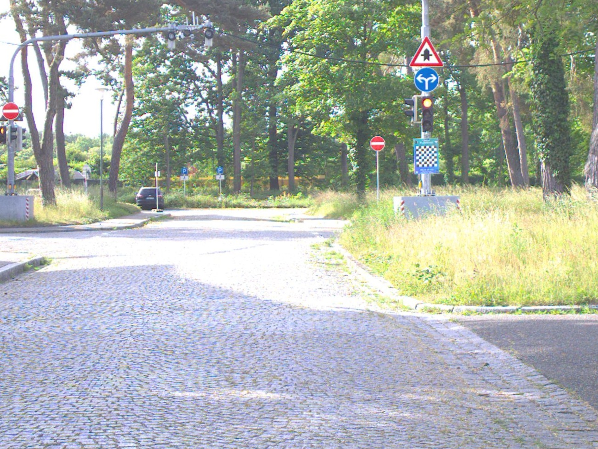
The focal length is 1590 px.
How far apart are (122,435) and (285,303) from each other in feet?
33.1

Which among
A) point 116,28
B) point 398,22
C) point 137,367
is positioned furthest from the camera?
point 398,22

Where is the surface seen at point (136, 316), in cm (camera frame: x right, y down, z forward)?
(-182, 102, 1770)

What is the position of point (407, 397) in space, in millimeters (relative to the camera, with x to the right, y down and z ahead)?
(784, 1240, 11464)

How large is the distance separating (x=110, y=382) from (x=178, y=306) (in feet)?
23.3

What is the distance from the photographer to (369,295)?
72.6ft

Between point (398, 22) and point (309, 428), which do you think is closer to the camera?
point (309, 428)

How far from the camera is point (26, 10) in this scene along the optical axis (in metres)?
55.4

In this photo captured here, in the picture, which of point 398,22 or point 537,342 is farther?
point 398,22

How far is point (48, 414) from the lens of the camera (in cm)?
1024

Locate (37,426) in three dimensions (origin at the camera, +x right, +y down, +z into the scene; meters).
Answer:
(-1.60, 1.23, 9.72)

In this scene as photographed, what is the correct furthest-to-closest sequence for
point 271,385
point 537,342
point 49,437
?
point 537,342 > point 271,385 > point 49,437

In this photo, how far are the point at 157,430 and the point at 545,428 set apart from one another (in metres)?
2.53

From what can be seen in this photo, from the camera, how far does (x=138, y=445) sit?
9.07 meters

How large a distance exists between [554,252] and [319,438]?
553 inches

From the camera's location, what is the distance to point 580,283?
64.8 feet

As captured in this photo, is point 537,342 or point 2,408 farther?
point 537,342

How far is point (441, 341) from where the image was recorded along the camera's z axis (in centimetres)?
1558

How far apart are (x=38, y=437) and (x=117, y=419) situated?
2.29ft

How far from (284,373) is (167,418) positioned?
2553 mm

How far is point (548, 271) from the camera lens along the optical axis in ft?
65.3

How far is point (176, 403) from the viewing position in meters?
10.8

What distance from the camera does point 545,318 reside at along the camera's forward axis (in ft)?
59.2
